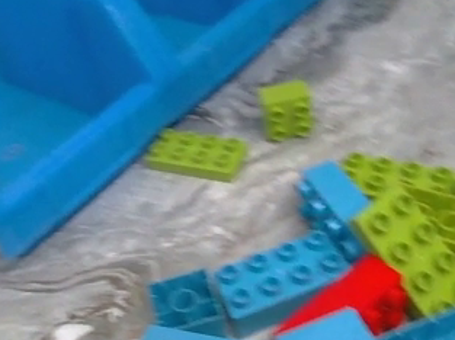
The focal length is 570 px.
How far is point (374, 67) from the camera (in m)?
0.431
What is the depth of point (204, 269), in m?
0.292
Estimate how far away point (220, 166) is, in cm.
36.8
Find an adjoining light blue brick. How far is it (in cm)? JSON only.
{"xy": [260, 289], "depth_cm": 27.7}
